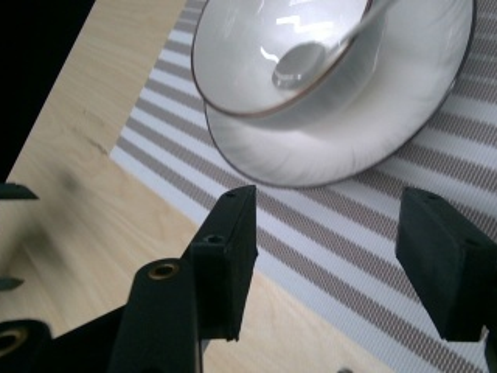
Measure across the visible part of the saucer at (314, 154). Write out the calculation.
True size ~ 15.2 cm
Edge pixels: (232, 166), (469, 39)
Size in pixels = sqrt((469 - 232)**2 + (166 - 39)**2) = 269 px
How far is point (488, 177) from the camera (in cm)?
17.4
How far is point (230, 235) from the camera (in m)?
0.075
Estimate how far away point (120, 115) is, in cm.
36.6
